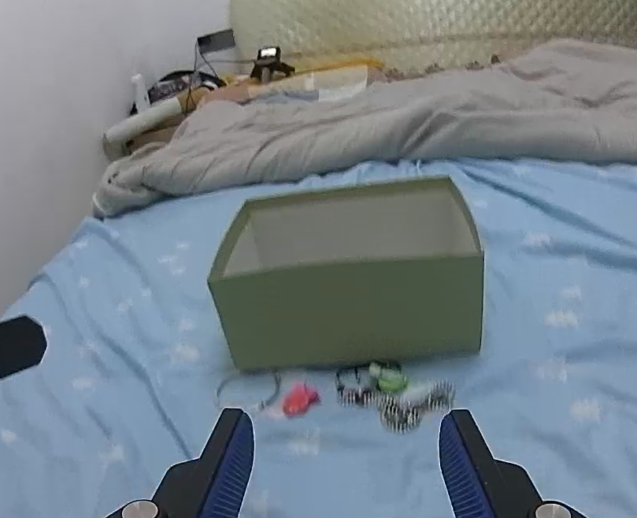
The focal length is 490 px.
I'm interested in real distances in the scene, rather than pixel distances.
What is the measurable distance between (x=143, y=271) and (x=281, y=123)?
64.1 centimetres

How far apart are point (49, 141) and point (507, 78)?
1406 millimetres

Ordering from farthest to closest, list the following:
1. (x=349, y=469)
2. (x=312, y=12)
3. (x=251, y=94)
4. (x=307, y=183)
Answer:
(x=312, y=12)
(x=251, y=94)
(x=307, y=183)
(x=349, y=469)

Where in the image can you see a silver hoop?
[250, 390]

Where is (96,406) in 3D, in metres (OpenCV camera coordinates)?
(-0.230, 0.147, 0.444)

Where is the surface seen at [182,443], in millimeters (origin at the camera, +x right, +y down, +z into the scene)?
(-118, 156, 382)

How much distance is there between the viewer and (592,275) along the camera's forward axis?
0.485 m

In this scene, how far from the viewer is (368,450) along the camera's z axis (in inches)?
13.64

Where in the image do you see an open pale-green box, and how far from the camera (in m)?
(357, 307), 0.411 m

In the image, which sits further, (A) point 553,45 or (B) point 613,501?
(A) point 553,45

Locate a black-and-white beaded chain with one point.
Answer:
[412,409]

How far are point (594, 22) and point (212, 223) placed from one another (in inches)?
67.15

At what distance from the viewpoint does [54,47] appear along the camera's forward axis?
1339 millimetres

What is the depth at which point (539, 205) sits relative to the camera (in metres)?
0.655

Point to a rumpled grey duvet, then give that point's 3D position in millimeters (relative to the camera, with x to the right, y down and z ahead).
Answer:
[463,118], at (260, -258, 828)

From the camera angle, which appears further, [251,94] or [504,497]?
[251,94]

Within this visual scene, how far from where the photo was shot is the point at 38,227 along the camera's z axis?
1.303m

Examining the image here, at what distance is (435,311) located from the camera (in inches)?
15.94

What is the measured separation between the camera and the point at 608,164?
760 mm

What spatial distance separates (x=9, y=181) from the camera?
3.873 ft

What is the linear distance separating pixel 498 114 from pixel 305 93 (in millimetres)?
884
